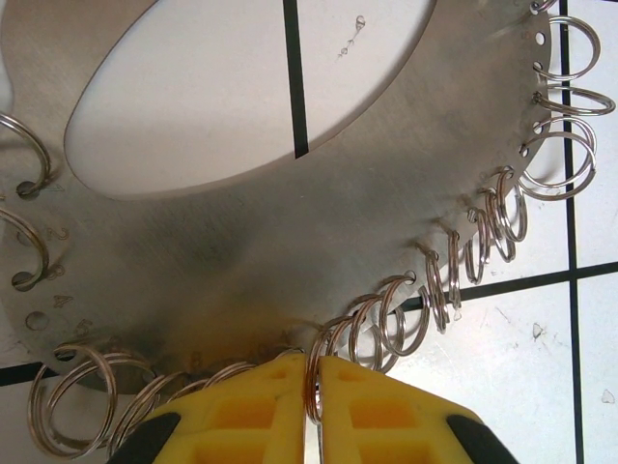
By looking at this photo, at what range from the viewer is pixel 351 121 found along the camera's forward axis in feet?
0.35

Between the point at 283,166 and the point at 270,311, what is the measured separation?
3.9 cm

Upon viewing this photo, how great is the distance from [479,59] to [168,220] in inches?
4.18

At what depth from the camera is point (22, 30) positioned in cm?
8.3

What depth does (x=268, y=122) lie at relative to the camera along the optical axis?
0.10m

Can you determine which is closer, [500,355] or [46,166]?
[46,166]

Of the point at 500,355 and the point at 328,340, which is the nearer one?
the point at 328,340

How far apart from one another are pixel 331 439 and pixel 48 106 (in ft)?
0.29

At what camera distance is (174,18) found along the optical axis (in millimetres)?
92

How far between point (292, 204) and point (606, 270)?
126 mm

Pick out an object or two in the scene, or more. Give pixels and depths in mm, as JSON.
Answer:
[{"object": "brown plate", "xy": [290, 222], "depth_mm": 102}]

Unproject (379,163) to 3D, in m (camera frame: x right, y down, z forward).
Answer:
(0.021, -0.020, 0.110)

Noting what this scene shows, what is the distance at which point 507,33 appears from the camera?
12.3 centimetres

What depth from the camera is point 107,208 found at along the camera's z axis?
0.09 metres

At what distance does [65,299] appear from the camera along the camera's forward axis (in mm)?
86

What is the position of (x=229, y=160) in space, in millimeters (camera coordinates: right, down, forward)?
(-20, -19, 98)

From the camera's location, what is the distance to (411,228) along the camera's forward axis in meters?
0.11

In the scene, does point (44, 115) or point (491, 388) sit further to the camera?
point (491, 388)
